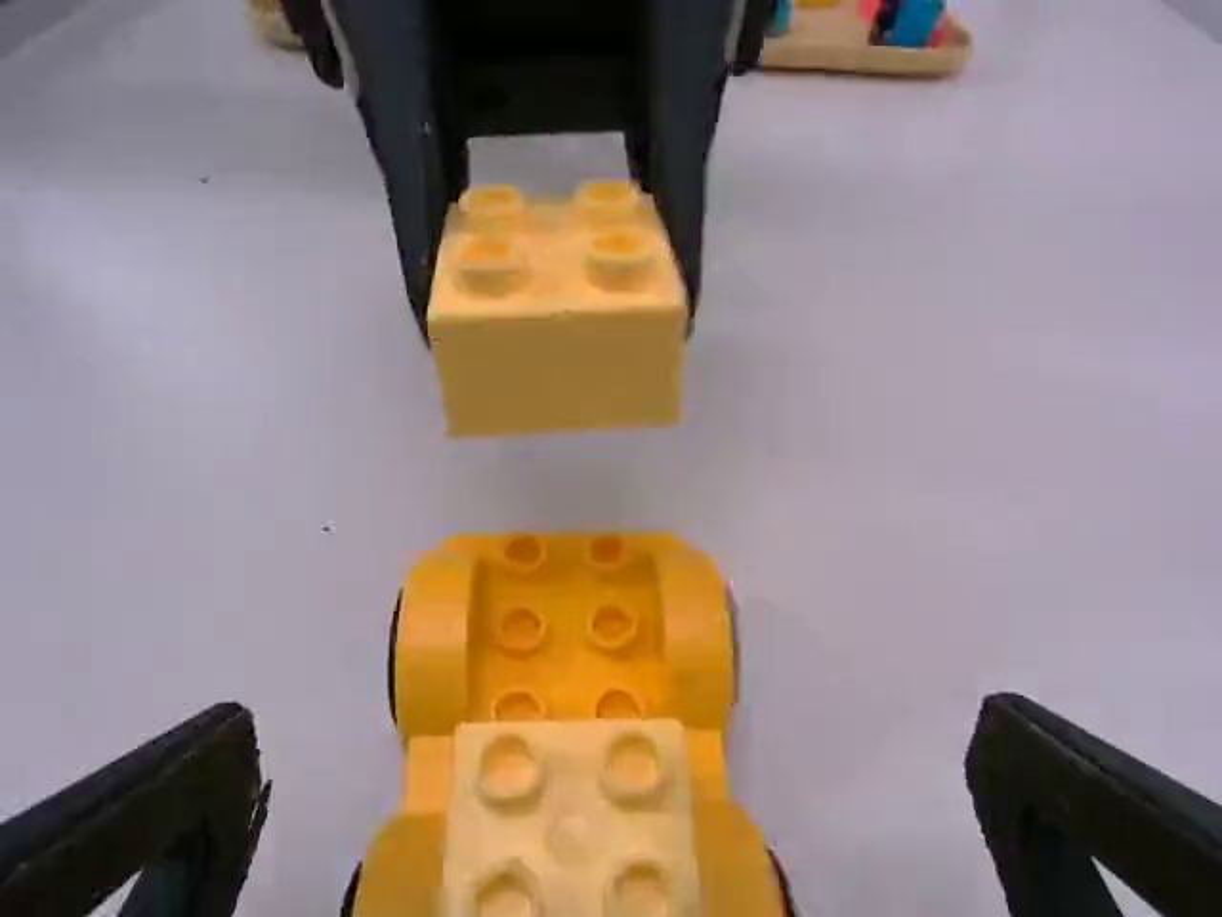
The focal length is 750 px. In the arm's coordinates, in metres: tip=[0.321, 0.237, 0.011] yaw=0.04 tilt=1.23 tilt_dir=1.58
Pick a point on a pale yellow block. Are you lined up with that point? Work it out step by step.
Pale yellow block: pixel (569, 814)
Going straight down, the gripper lands at: (613, 772)
Error right in the image ≈ -0.005 m
Error up in the image ≈ -0.005 m
Image right, in the arm's axes = (cos(yaw), sin(yaw)) = (cos(0.04), sin(0.04)) = (0.999, 0.040)
Image up, in the arm's axes = (-sin(yaw), cos(yaw)) = (-0.040, 0.999)
Move = error right × image right + error up × image up = -0.005 × (0.999, 0.040) + (-0.005) × (-0.040, 0.999) = (-0.005, -0.005) m
New position = tip + move = (0.321, 0.237) + (-0.005, -0.005) = (0.316, 0.232) m
Distance to move = √((-0.005)² + (-0.005)²) = 0.007 m
Lined up (within 0.02 m)? 0.007 < 0.02, so yes
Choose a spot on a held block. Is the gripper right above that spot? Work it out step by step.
Held block: pixel (558, 365)
Going straight down, the gripper lands at: (613, 772)
Error right in the image ≈ -0.010 m
Error up in the image ≈ 0.036 m
Image right, in the arm's axes = (cos(yaw), sin(yaw)) = (cos(0.04), sin(0.04)) = (0.999, 0.040)
Image up, in the arm's axes = (-sin(yaw), cos(yaw)) = (-0.040, 0.999)
Move = error right × image right + error up × image up = -0.010 × (0.999, 0.040) + 0.036 × (-0.040, 0.999) = (-0.011, 0.036) m
New position = tip + move = (0.321, 0.237) + (-0.011, 0.036) = (0.310, 0.273) m
Distance to move = √((-0.011)² + 0.036²) = 0.038 m
Lined up (within 0.02 m)? 0.038 ≥ 0.02, so no
